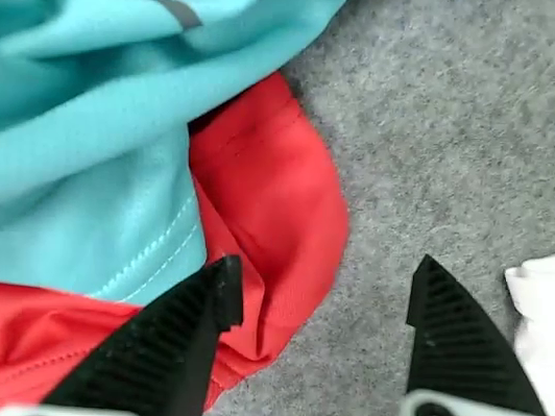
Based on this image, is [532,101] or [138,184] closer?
[138,184]

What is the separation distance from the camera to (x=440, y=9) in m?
0.152

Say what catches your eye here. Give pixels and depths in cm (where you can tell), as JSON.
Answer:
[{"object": "teal shirt", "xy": [65, 103]}, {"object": "crumpled red shirt", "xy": [272, 198], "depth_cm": 16.4}]

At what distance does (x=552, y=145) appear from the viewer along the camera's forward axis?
0.577 feet

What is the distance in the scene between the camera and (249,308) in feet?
0.505

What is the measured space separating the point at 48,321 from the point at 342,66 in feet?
0.429

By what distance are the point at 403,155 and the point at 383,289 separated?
59mm

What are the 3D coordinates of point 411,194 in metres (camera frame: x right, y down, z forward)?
(0.051, -0.005, 0.181)

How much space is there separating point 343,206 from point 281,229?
0.99 inches

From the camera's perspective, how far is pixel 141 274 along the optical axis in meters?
0.144

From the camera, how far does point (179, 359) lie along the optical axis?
0.093m

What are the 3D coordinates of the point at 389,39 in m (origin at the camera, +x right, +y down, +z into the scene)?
(0.036, -0.055, 0.155)

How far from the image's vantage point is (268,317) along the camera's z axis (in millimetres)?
162

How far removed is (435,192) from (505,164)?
0.027m

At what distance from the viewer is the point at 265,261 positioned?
16.4 cm

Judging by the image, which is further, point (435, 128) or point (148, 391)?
point (435, 128)

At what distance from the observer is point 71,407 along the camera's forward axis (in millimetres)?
78

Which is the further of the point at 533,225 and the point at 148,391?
the point at 533,225
